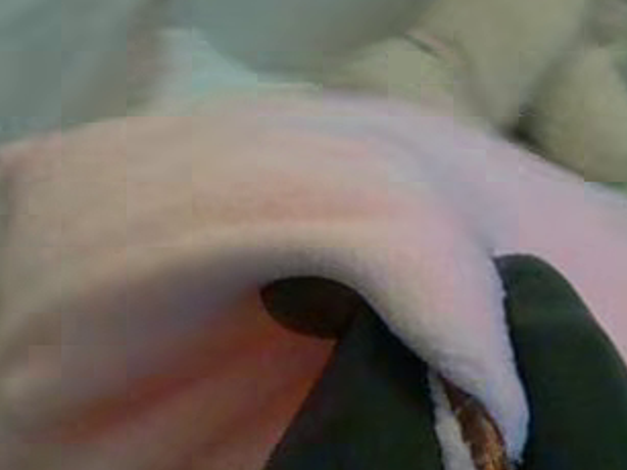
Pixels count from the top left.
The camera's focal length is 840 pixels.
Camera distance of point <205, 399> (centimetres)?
~9.9 centimeters
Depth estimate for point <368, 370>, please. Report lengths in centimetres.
~6.6 centimeters
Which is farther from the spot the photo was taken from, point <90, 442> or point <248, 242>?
Point <90, 442>
